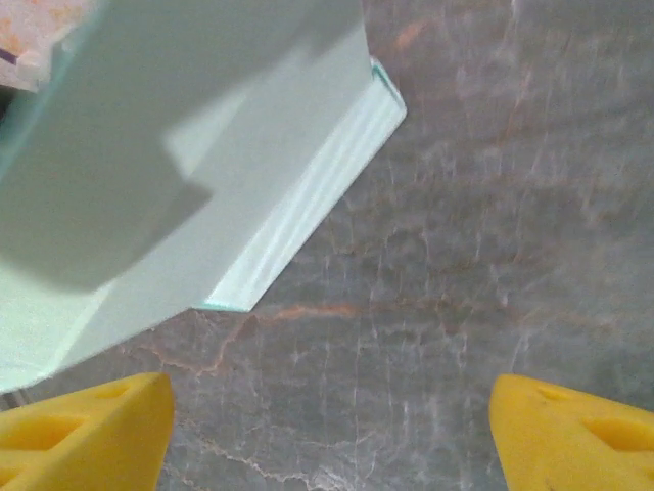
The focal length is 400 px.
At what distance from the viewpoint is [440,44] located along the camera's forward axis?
0.737ft

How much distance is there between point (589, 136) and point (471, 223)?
5.9cm

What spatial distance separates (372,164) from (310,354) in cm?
11.1

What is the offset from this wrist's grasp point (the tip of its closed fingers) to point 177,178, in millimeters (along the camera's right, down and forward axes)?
(-46, -54, 24)

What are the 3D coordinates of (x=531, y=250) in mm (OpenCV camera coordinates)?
(84, 3, 166)

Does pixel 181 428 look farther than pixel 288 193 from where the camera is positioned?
Yes

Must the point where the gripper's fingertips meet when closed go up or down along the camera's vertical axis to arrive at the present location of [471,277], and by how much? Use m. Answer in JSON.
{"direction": "up", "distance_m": 0.019}

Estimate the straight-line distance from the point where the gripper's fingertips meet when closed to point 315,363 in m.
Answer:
0.122

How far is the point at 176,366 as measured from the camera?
27.4 cm

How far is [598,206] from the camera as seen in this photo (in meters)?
0.157

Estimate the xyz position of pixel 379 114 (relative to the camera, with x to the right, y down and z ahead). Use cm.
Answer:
(2.5, -6.7, 20.8)

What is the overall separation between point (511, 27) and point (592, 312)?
147 millimetres

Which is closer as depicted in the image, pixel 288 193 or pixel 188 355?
pixel 288 193

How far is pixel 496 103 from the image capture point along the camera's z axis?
195 millimetres

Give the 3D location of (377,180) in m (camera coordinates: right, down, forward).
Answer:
(0.026, -0.034, 0.223)

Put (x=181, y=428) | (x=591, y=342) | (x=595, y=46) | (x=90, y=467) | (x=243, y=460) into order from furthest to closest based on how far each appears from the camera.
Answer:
(x=181, y=428), (x=243, y=460), (x=595, y=46), (x=591, y=342), (x=90, y=467)

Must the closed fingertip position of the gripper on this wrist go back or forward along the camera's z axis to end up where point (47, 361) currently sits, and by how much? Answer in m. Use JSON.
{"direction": "forward", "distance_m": 0.026}

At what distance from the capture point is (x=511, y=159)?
18.3 centimetres

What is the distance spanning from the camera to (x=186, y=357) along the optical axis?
271mm

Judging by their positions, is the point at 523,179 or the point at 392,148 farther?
the point at 392,148

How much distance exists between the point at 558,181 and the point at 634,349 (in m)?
0.071

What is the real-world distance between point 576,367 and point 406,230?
93mm

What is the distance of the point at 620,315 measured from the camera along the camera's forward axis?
0.143 m

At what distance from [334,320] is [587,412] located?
148 millimetres

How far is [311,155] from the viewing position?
188 mm

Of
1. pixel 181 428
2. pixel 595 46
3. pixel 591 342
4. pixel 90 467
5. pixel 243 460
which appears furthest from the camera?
pixel 181 428

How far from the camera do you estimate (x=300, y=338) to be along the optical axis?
22.1 centimetres
